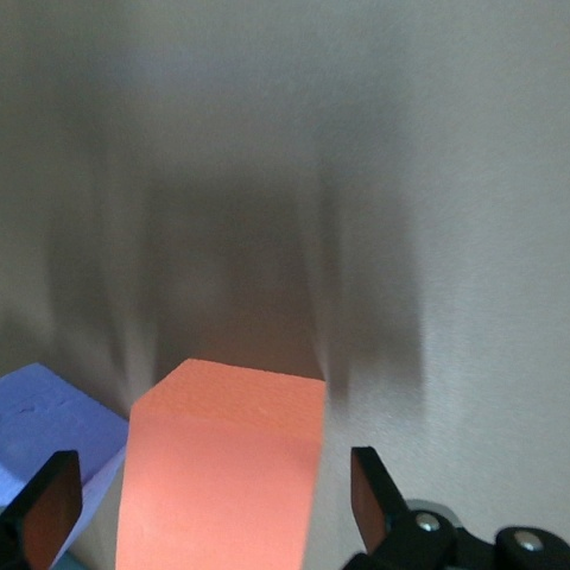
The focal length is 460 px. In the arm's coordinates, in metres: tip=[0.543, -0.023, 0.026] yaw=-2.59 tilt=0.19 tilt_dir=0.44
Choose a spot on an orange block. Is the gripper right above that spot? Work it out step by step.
Orange block: pixel (225, 448)
Going straight down, the gripper lands at: (217, 454)
Error right in the image ~ 0.009 m
Error up in the image ~ 0.015 m
Image right, in the arm's axes = (cos(yaw), sin(yaw)) = (cos(-2.59), sin(-2.59)) = (-0.852, -0.524)
Image up, in the arm's axes = (-sin(yaw), cos(yaw)) = (0.524, -0.852)
Move = error right * image right + error up * image up = 0.009 * (-0.852, -0.524) + 0.015 * (0.524, -0.852) = (0.000, -0.017) m
Target = tip + move = (0.543, -0.023) + (0.000, -0.017) = (0.543, -0.040) m
Length of the move = sqrt(0.000**2 + (-0.017)**2) = 0.017 m
Lined up (within 0.02 m)? 0.017 < 0.02, so yes
